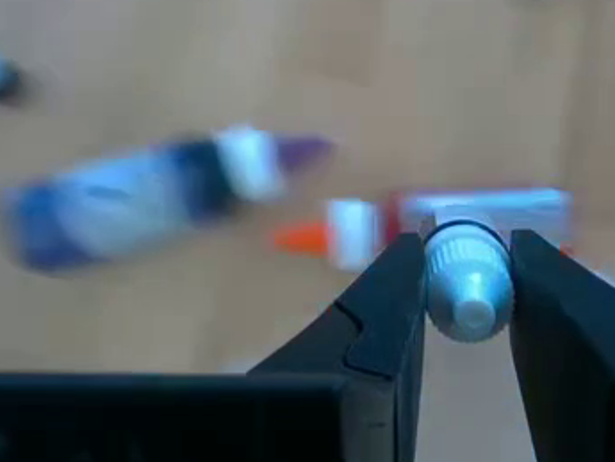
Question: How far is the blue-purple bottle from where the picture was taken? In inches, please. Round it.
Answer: 8

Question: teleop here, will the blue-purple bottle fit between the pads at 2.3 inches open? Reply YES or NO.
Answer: YES

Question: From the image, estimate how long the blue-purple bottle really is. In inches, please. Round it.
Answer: 5

